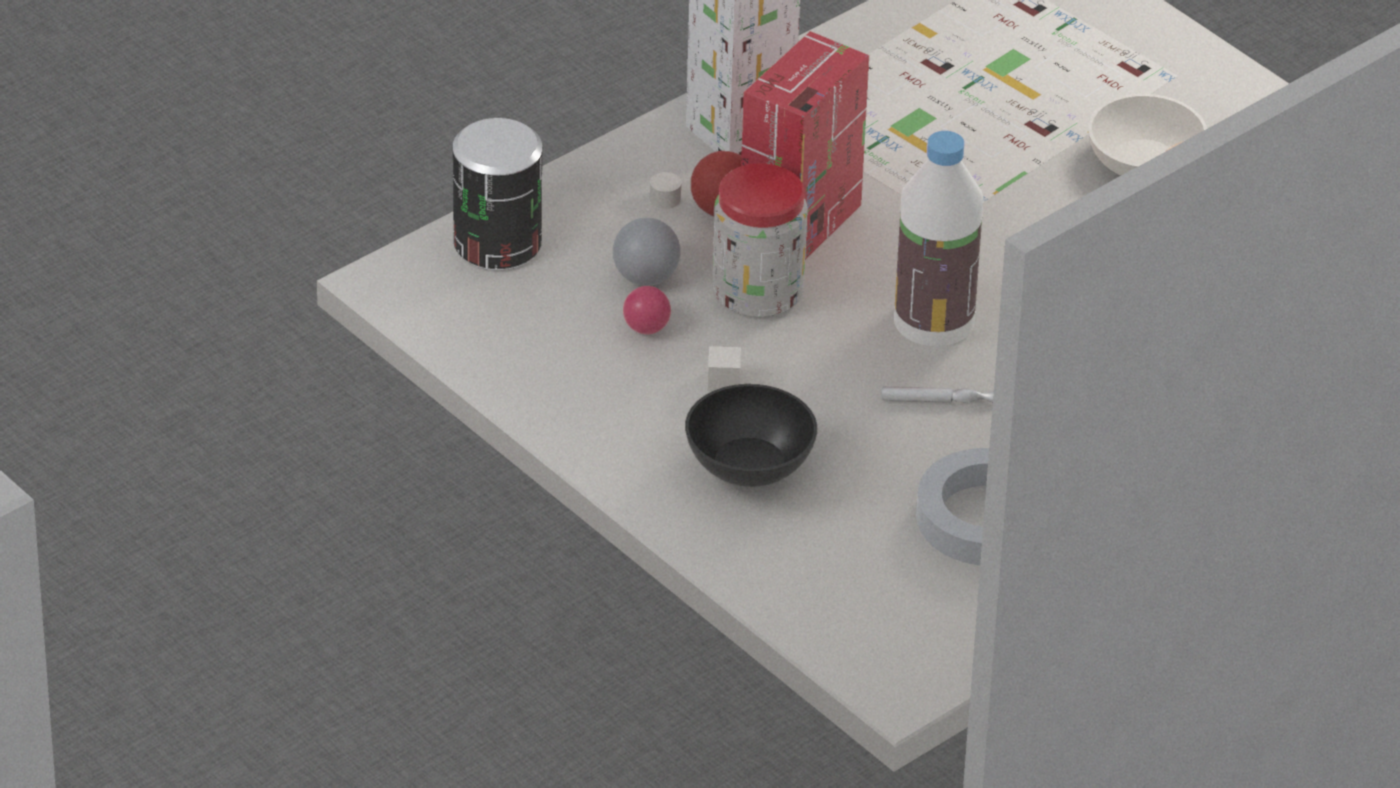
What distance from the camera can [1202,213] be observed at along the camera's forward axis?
3851 mm

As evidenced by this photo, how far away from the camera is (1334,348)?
160.32 inches

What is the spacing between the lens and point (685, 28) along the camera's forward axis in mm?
5843

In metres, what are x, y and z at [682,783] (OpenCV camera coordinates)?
(-0.016, 0.354, 4.979)

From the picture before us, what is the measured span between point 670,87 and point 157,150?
54.4cm

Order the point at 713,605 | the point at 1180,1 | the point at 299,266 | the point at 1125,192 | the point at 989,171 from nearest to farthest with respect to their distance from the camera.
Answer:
the point at 1125,192 < the point at 713,605 < the point at 989,171 < the point at 299,266 < the point at 1180,1

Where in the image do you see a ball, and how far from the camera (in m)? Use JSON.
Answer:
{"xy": [647, 310], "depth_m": 4.484}

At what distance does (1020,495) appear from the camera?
12.742 feet

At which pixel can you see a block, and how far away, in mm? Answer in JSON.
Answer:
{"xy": [723, 367], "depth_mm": 4442}

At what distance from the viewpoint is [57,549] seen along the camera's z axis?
17.054 ft

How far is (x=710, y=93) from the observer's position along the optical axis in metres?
4.66

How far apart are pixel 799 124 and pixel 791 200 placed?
0.210 feet

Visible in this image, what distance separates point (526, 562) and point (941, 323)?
82.4cm

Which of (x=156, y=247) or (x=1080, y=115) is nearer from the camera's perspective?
(x=1080, y=115)

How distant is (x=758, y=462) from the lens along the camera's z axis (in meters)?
4.39

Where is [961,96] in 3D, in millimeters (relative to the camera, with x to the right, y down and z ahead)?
(228, -259, 4764)

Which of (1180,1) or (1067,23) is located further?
(1180,1)

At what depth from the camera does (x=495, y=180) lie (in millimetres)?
4501

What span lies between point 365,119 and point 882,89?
1070 mm
